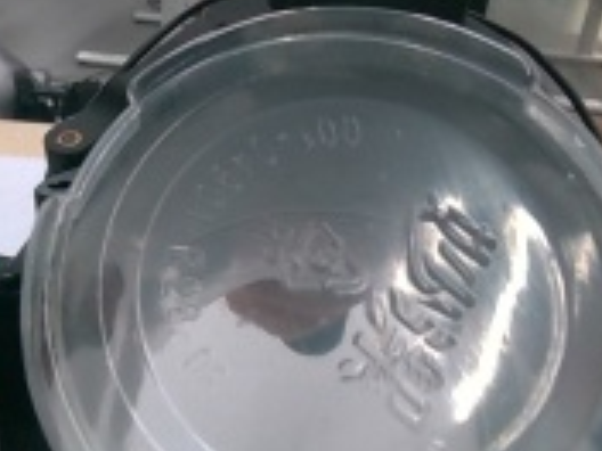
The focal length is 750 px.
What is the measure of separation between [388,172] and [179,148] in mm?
22

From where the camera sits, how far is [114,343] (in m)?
0.08

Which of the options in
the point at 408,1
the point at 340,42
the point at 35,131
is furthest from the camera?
the point at 35,131

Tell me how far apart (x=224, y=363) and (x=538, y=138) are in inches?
1.58

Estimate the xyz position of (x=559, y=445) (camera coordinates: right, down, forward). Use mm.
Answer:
(26, 22, 77)

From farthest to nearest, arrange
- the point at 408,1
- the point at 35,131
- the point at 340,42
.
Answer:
the point at 35,131 > the point at 408,1 > the point at 340,42

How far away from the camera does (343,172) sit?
0.08 m

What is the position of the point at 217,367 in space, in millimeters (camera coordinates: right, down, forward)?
(-9, 15, 79)

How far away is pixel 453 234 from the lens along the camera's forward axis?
7.8 cm

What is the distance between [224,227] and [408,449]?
0.03 metres

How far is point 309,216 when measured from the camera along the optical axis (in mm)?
79

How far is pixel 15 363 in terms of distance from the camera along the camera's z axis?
0.08m

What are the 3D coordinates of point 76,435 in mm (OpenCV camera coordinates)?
(-23, 22, 75)

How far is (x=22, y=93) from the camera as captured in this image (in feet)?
6.27

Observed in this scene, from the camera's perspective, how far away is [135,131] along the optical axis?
7.8cm

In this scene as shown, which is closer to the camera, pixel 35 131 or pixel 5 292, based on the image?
pixel 5 292

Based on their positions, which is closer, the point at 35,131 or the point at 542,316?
the point at 542,316

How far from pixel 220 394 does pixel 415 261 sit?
0.082 ft

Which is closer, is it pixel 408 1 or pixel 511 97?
pixel 511 97

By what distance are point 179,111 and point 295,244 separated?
0.061 feet

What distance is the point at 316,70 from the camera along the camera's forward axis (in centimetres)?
7.6

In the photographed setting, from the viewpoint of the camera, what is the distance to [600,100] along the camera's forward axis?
2802 millimetres
